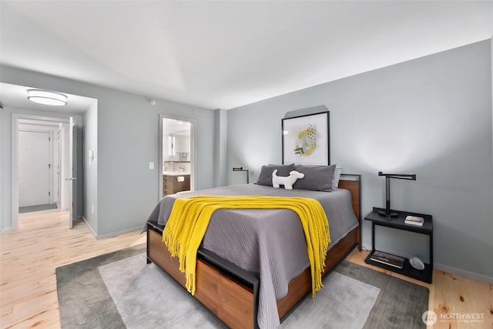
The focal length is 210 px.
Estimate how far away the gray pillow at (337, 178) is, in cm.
294.1
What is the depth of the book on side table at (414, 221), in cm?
228.3
